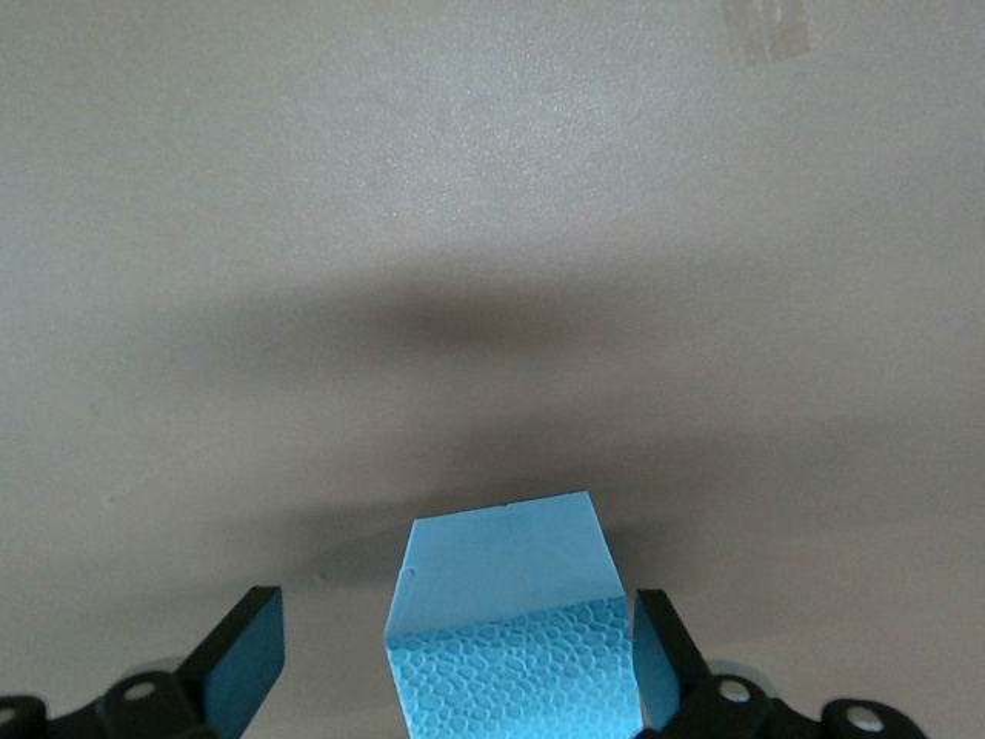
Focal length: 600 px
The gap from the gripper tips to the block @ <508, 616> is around 0.026 m.
